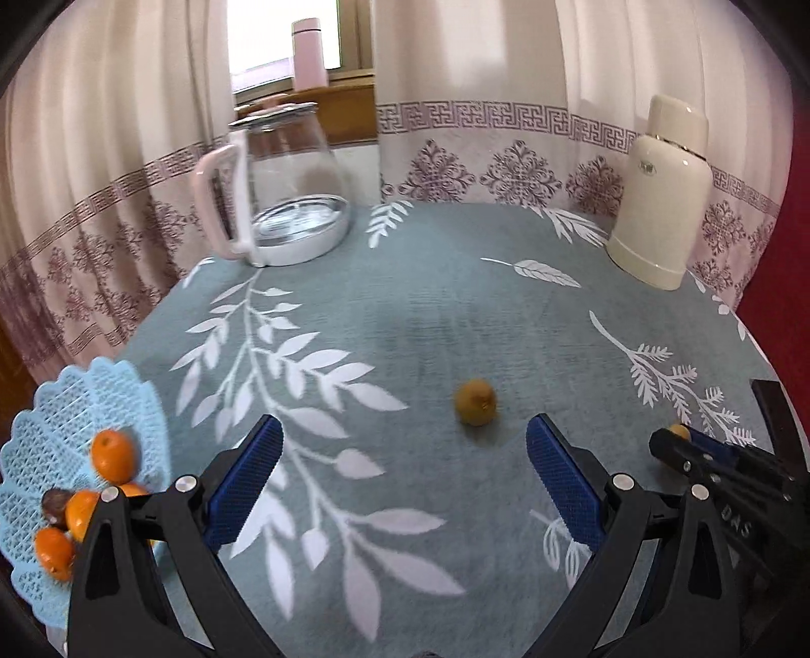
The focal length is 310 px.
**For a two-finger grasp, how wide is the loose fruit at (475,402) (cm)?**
2.7 cm

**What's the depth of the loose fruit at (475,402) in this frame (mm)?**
176 mm

